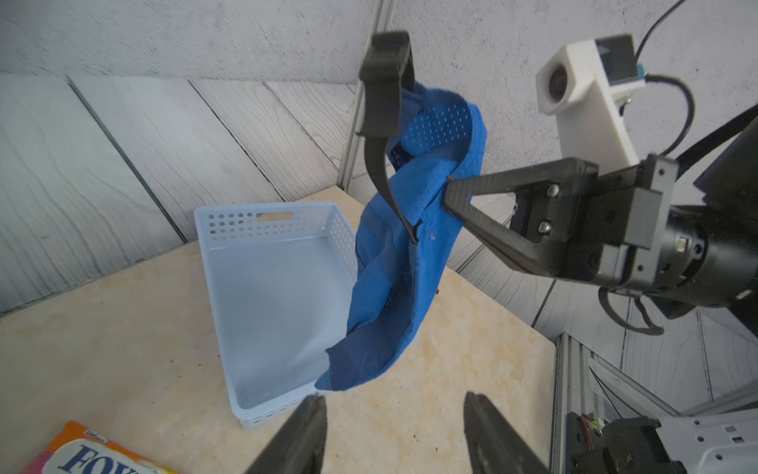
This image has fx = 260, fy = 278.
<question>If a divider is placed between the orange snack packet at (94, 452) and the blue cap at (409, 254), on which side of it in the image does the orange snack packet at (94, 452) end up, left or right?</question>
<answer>left</answer>
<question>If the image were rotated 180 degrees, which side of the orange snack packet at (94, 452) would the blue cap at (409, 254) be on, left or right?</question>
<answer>left</answer>
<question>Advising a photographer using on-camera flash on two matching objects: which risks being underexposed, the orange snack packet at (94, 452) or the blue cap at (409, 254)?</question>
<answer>the orange snack packet</answer>
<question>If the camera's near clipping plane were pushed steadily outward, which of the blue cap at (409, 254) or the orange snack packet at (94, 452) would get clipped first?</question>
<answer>the blue cap</answer>
